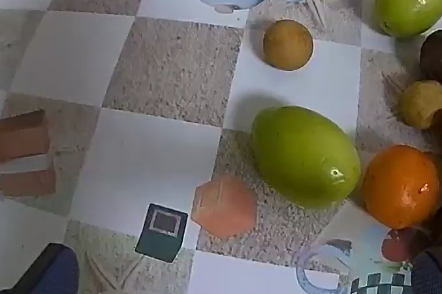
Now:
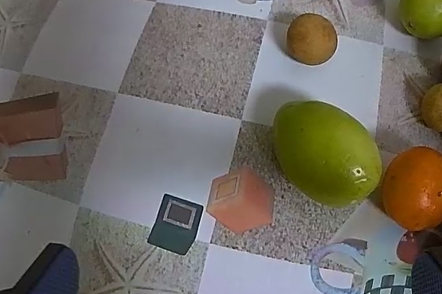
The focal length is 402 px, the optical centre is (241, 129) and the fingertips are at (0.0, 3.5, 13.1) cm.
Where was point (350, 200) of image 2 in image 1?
[331, 201]
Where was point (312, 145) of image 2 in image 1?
[290, 149]
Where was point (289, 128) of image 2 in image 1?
[267, 133]
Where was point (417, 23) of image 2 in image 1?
[393, 23]
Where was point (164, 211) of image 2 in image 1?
[150, 220]
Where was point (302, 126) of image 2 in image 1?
[279, 130]
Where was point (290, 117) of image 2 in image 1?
[268, 122]
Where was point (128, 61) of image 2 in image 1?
[110, 76]
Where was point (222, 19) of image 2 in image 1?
[201, 30]
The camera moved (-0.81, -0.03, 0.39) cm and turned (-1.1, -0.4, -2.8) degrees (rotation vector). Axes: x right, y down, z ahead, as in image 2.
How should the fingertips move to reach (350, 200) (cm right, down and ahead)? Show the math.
Match in image 1: (331, 201)
Lens distortion: too large to triangulate
Depth by eye ≈ 15.9 cm
Right of the camera ≈ 4.5 cm
Down from the camera ≈ 2.9 cm
From the fingertips = (right, down, depth) - fingertips = (4.5, 2.9, 15.9) - (0.0, 3.5, 13.1) = (4.5, -0.6, 2.8) cm
Between the fingers? no
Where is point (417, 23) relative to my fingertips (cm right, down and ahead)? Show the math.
Match in image 1: (393, 23)
Lens distortion: too large to triangulate
Depth by eye ≈ 19.3 cm
Right of the camera ≈ 9.3 cm
Down from the camera ≈ -5.6 cm
From the fingertips = (right, down, depth) - fingertips = (9.3, -5.6, 19.3) - (0.0, 3.5, 13.1) = (9.3, -9.1, 6.2) cm
Between the fingers? no
